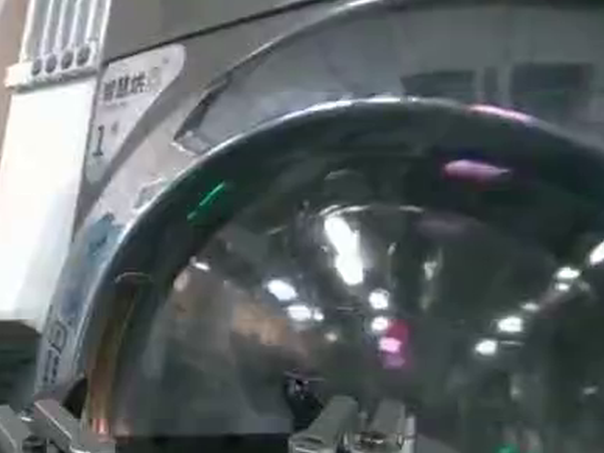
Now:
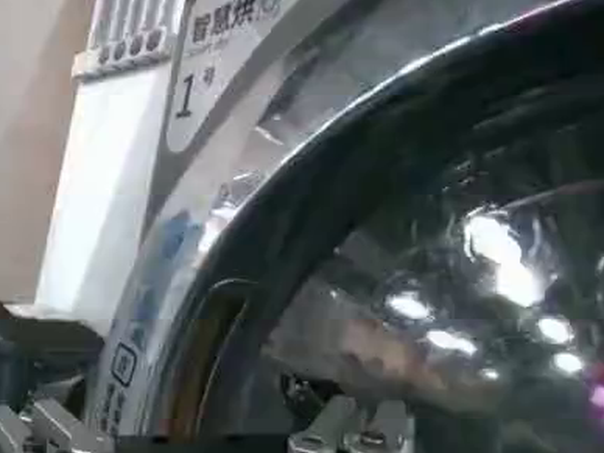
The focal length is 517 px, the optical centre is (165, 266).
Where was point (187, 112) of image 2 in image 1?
[100, 152]
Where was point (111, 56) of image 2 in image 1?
[43, 69]
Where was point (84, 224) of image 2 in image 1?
[23, 229]
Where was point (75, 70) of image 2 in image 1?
[9, 82]
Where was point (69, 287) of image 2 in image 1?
[8, 288]
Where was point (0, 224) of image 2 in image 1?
out of view
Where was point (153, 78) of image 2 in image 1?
[83, 90]
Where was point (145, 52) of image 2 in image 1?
[75, 66]
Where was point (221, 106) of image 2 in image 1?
[123, 151]
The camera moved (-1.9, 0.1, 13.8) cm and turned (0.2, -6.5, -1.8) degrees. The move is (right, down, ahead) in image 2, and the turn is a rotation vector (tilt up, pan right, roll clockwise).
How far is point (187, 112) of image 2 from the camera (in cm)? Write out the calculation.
Match in image 1: (100, 152)
Lens distortion: small
Without the rotation = (100, 152) rotated by (-0.2, 6.5, 1.8) degrees = (163, 154)
Disparity in y = 154 - 112 = 42 px
Pixels from centre = 154 - 266 = -112 px
Depth = (focal length × move down - pixels from centre × move ahead) / disparity = (517 × 0.1 - (-112) × 13.8) / 42 = (51.7 - (-1545.6)) / 42 = 1597.3 / 42 = 38.0 cm
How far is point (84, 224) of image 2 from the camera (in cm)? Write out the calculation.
Match in image 1: (23, 229)
Lens distortion: small
Without the rotation = (23, 229) rotated by (-0.2, 6.5, 1.8) degrees = (86, 228)
Disparity in y = 228 - 224 = 4 px, too small to triangulate
Depth by eye ≈ 194.9 cm
